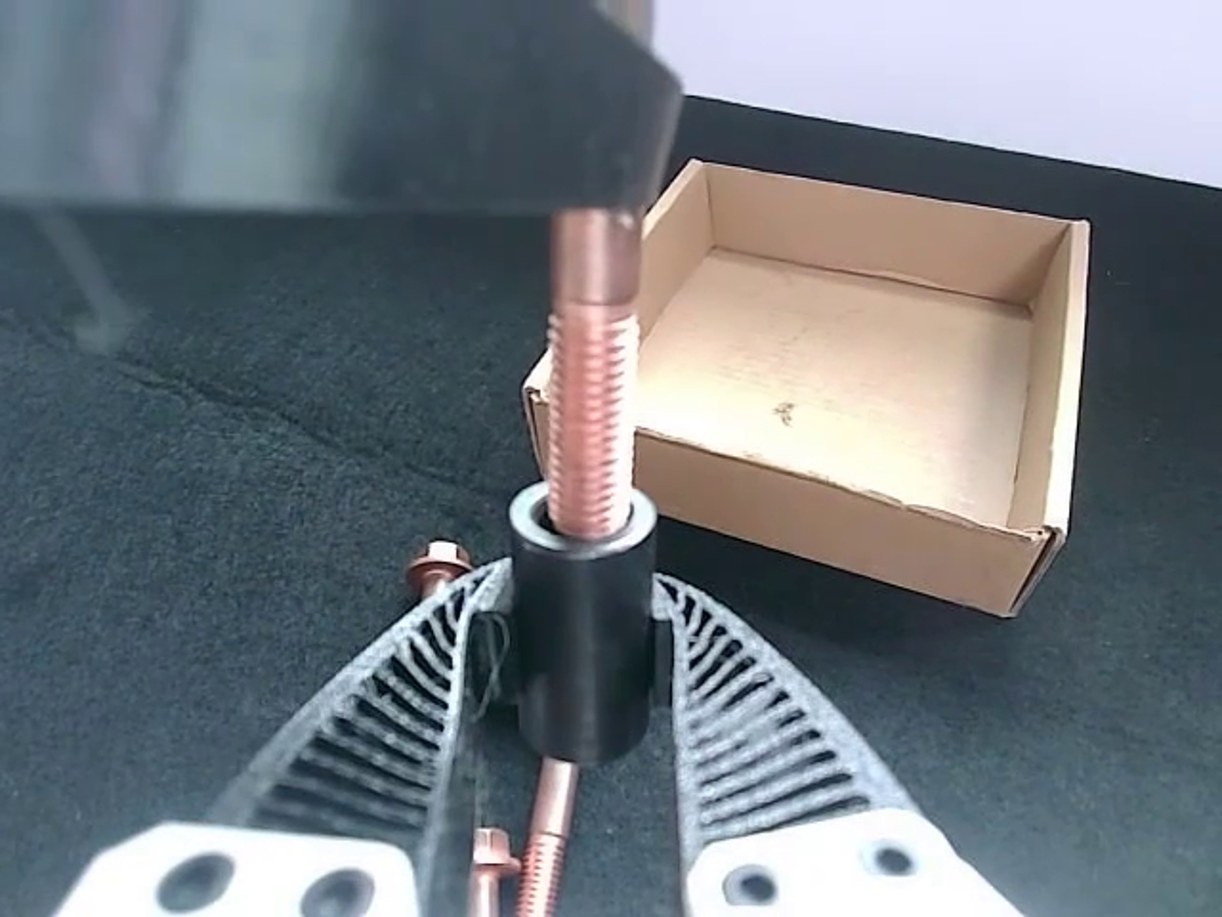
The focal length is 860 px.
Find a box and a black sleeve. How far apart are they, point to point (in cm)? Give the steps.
Box: pixel (1054, 362), depth ≈ 28.0 cm
Black sleeve: pixel (579, 642), depth ≈ 11.6 cm
Difference in the image plane ≈ 15.8 cm
Depth difference = 28.0 - 11.6 = 16.4 cm
Total distance = √(difference in the image plane² + depth difference²) = √(15.8² + 16.4²) = 22.8 cm
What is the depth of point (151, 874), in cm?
7.2
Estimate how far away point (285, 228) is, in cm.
42.1
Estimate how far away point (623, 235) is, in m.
0.097
